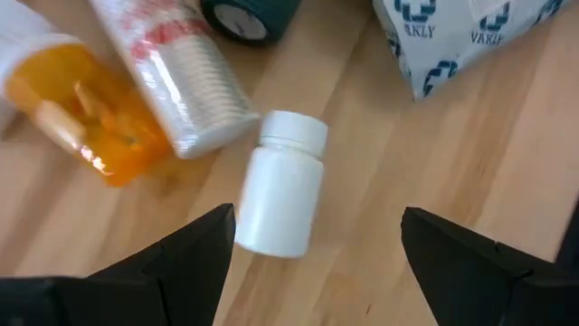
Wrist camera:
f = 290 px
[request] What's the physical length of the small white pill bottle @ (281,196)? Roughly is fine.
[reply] 3 inches, roughly.
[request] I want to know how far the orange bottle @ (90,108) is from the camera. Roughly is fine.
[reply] About 5 inches from the camera.
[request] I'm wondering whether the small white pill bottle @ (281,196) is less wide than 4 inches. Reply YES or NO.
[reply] YES
